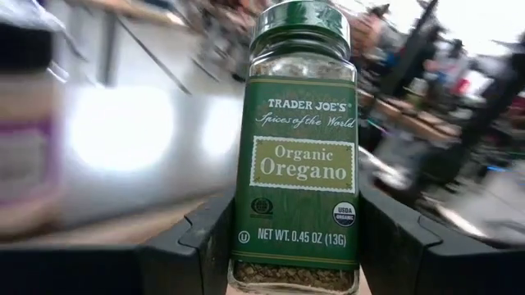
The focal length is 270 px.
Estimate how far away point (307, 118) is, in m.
0.091
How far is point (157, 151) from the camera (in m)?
0.439
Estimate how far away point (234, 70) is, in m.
3.701
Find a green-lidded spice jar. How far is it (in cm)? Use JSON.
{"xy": [294, 253], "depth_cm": 8.0}
